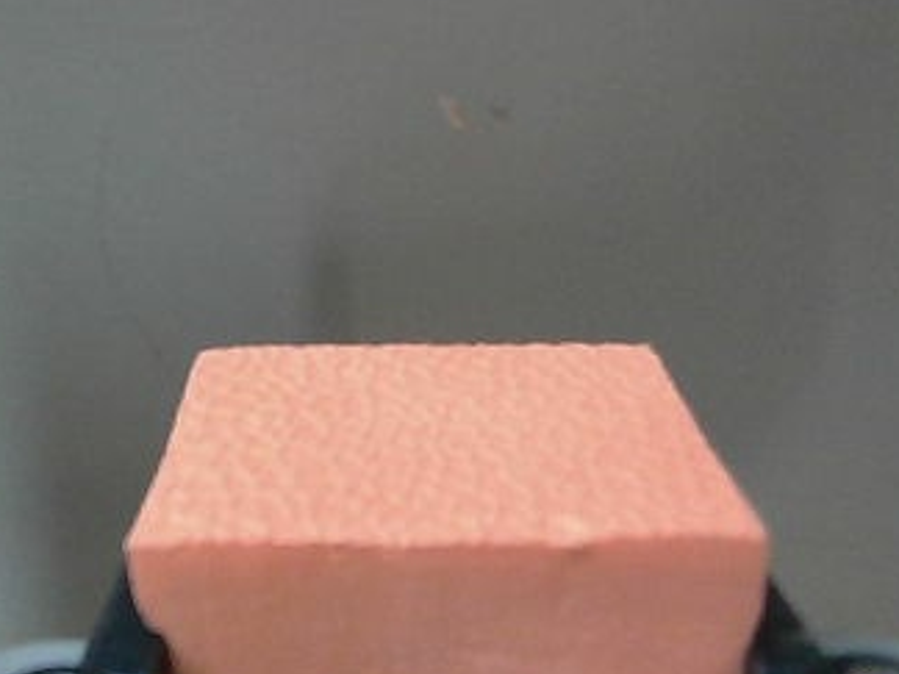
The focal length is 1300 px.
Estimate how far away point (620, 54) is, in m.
0.203
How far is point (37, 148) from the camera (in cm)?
21.0
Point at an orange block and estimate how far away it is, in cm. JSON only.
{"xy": [448, 583], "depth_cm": 12.0}
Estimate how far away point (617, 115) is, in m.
0.204
